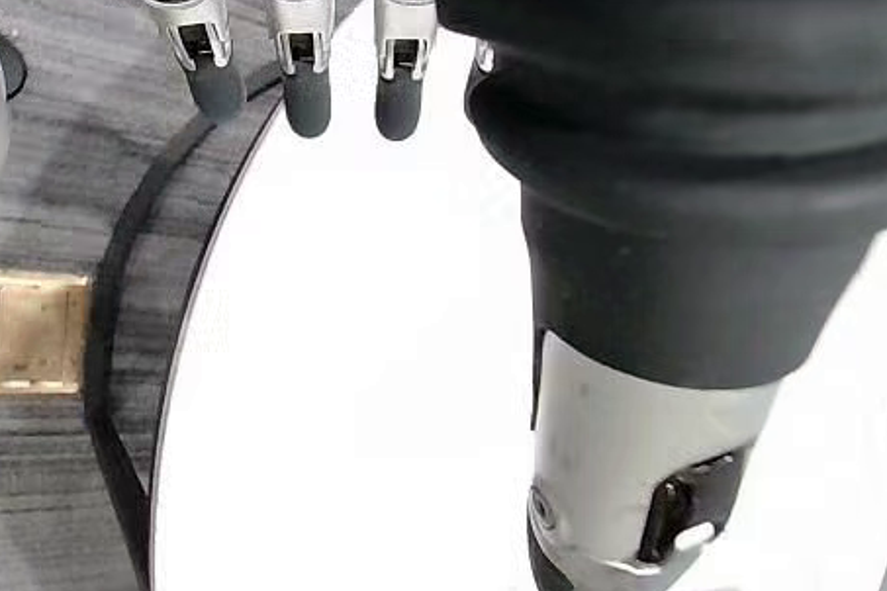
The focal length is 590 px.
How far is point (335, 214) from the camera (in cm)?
27.4
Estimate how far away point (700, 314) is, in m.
0.062
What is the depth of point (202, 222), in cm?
58.8
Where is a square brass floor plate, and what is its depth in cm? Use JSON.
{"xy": [16, 321], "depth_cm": 52.6}
